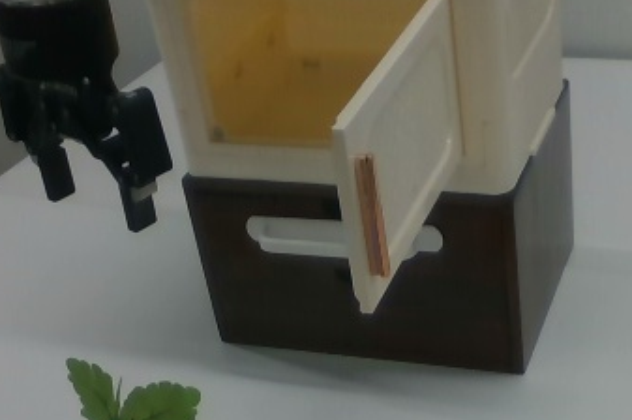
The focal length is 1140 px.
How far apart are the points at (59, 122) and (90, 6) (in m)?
0.096
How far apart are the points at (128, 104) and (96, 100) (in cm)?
2.9
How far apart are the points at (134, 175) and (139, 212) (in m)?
0.038
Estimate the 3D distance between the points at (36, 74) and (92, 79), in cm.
3.6
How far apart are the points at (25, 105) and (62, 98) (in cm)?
6.7
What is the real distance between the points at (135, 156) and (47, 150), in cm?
11.9
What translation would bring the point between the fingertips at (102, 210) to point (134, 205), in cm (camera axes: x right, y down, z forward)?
3.2, -0.1, -4.3
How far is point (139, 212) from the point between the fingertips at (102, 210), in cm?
5.6
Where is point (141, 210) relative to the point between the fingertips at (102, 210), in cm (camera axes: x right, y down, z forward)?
3.8, 0.3, -4.5
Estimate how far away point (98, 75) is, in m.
0.753
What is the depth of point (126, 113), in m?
0.740
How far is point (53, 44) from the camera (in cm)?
73.0
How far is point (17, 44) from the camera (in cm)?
73.4
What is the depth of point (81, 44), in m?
0.737
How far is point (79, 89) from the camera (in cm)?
75.9
